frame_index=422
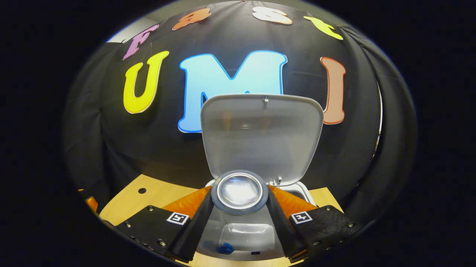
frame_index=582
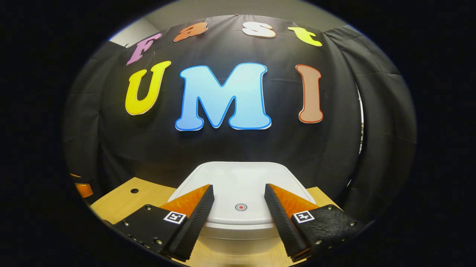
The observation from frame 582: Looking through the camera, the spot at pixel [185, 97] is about 397 mm away.
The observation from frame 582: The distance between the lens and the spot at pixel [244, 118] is 398 mm.
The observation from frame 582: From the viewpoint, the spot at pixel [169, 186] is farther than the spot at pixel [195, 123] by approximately 97 mm.
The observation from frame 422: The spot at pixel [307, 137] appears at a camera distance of 164 mm.
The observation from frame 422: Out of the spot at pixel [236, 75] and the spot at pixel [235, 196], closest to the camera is the spot at pixel [235, 196].
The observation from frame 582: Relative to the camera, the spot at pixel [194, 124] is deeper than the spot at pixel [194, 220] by 338 mm.
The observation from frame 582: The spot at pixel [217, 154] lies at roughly 442 mm from the camera.
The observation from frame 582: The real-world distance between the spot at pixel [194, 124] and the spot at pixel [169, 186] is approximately 418 mm.
